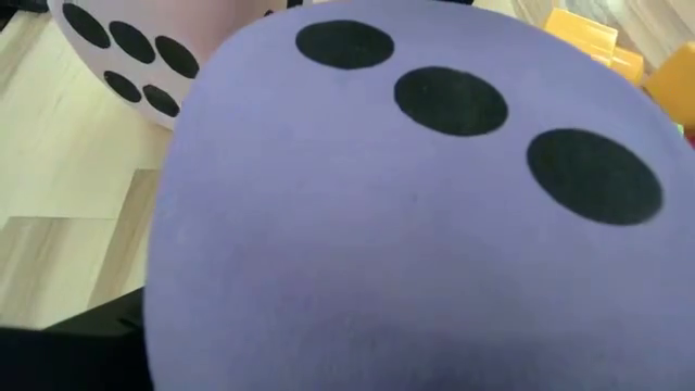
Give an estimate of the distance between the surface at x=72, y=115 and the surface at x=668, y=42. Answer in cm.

37.9 cm.

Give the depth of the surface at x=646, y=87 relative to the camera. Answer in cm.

21.9 cm.

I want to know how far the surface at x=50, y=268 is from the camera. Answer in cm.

13.9 cm.

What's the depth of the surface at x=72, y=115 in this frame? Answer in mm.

177 mm.

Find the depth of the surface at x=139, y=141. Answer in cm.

17.2 cm.

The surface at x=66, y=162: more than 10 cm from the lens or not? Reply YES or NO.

YES.

